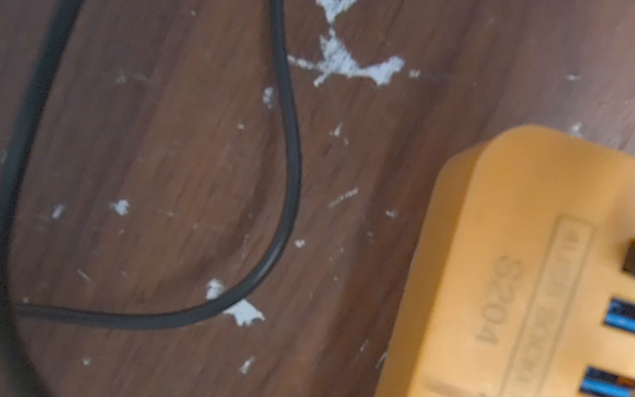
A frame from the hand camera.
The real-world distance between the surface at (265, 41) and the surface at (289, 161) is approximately 0.027 metres.
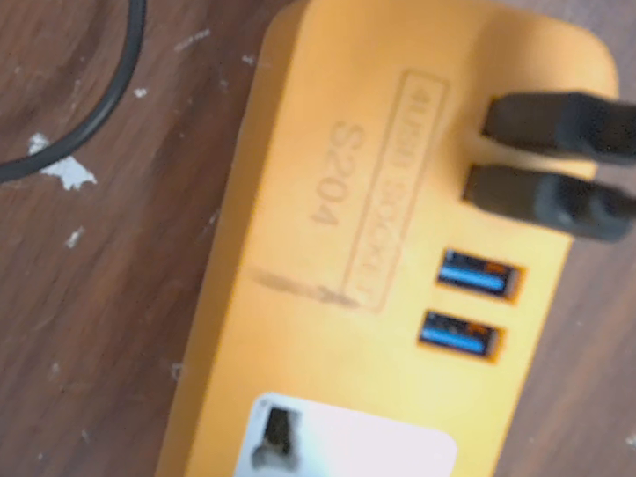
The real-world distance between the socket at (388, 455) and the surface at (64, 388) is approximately 0.066 metres.
